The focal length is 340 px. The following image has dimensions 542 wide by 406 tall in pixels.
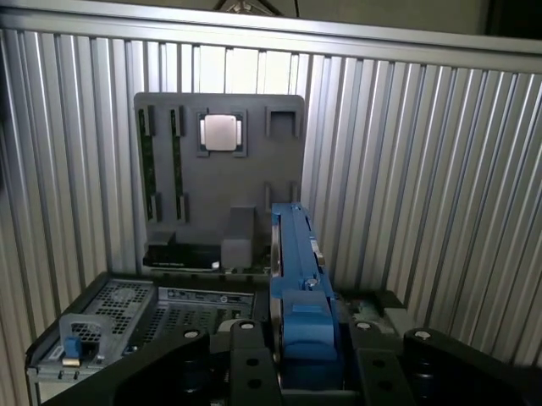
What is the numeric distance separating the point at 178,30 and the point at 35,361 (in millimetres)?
376

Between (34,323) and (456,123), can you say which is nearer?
(456,123)

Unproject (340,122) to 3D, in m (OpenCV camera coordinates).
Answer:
(0.086, -0.107, 0.420)

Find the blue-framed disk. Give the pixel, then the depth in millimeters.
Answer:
(292, 255), 176 millimeters

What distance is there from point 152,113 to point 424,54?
332 mm

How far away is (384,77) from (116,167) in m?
0.35

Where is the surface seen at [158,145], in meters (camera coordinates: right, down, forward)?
(-0.138, -0.076, 0.408)

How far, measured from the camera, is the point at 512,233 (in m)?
0.47

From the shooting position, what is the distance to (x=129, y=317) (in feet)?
1.29

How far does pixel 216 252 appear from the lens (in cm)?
41.7

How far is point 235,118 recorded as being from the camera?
396 mm

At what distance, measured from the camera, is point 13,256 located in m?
0.46

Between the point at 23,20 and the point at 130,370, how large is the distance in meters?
0.46

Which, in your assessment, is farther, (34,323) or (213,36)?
(34,323)

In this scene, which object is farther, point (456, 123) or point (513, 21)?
point (513, 21)

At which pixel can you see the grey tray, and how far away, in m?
(255, 169), 0.427 m

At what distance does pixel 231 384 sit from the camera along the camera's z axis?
0.08m

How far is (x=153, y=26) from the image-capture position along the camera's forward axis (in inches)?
15.03

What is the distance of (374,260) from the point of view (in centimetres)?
47.8
